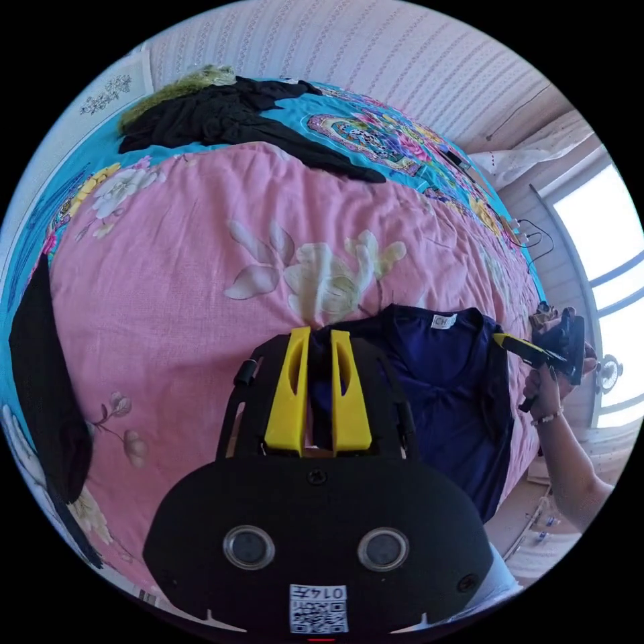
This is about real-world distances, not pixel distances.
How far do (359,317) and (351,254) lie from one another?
78mm

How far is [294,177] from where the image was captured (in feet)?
0.735

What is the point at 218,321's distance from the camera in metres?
0.151

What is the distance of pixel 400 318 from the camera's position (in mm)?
205

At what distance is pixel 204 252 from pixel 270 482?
19.9 centimetres

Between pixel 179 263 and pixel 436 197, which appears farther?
pixel 436 197

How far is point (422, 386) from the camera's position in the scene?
20.6 cm

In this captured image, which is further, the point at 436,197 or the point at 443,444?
the point at 436,197

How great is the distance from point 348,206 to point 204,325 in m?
0.239

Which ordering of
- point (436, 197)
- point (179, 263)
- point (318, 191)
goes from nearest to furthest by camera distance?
point (179, 263) → point (318, 191) → point (436, 197)

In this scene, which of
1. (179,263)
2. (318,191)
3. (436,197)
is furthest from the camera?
(436,197)

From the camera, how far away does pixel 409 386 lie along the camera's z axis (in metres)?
0.200

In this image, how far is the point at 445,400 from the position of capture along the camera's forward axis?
0.218 meters

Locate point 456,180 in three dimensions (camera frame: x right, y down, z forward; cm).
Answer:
(50.8, -56.9, 48.1)

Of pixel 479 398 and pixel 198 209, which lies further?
pixel 479 398

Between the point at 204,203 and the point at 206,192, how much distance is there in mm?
23

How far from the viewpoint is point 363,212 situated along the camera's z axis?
0.241 meters

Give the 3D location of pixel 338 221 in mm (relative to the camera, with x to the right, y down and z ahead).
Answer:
(18, -140, 223)

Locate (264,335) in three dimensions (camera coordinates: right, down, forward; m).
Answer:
(-0.052, 0.006, 0.158)

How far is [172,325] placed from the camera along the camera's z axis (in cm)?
13.7

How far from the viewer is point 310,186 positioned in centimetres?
23.1

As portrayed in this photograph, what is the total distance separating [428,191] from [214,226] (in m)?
0.490

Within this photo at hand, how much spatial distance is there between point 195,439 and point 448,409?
0.301 metres
